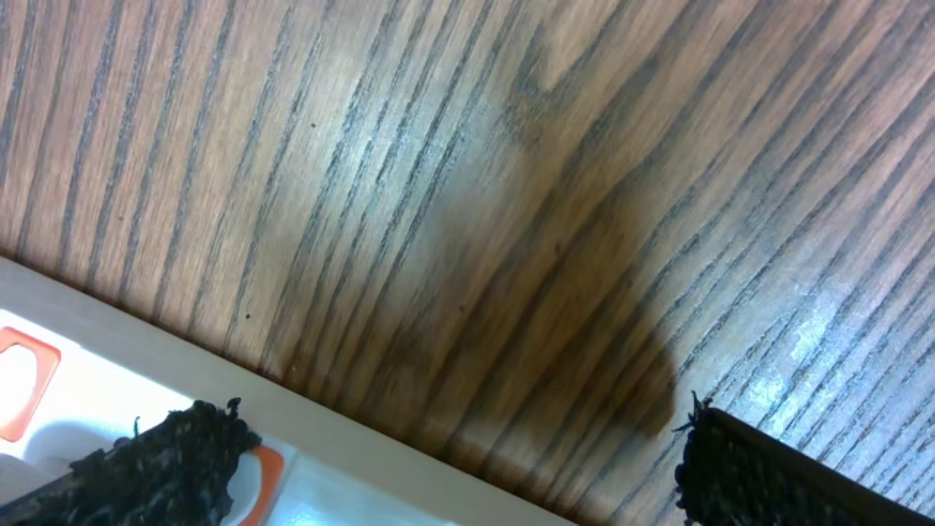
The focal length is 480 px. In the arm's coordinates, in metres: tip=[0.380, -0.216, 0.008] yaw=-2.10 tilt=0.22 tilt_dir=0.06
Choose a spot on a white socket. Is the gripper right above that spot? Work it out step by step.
White socket: at (102, 382)
Where the gripper would land: (472, 390)
Gap right in the image ≈ -0.079 m
Gap up in the image ≈ 0.006 m
Image right, in the arm's axes = (cos(yaw), sin(yaw)) = (cos(-2.10), sin(-2.10)) = (-0.505, -0.863)
Image up, in the arm's axes = (-sin(yaw), cos(yaw)) = (0.863, -0.505)
Move = gap right × image right + gap up × image up = -0.079 × (-0.505, -0.863) + 0.006 × (0.863, -0.505) = (0.045, 0.065) m
New position = tip + move = (0.380, -0.216) + (0.045, 0.065) = (0.425, -0.151) m
Distance to move = √(0.045² + 0.065²) = 0.079 m
Lined up (within 0.02 m)? 0.079 ≥ 0.02, so no
